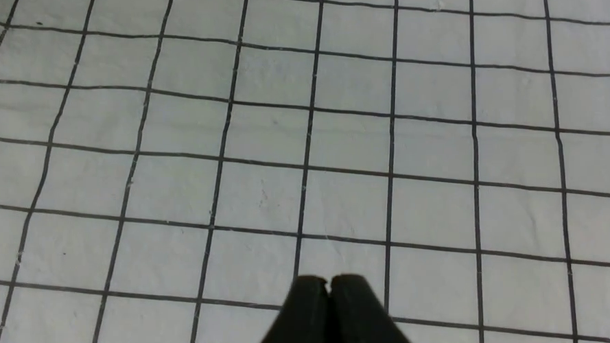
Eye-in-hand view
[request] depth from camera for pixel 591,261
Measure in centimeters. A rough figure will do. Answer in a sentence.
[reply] Looking through the camera, pixel 591,261 is about 33 cm away.
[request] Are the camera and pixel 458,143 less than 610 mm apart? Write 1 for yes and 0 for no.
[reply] 1
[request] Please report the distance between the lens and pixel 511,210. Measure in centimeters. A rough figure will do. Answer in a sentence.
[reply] Pixel 511,210 has a depth from the camera of 34 cm.
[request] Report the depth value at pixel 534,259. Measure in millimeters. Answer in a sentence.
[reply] The distance from the camera to pixel 534,259 is 331 mm.
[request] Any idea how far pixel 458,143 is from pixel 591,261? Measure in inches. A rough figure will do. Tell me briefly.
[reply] Straight-line distance, pixel 458,143 to pixel 591,261: 4 in.
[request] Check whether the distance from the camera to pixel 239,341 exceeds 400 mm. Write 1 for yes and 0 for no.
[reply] 0
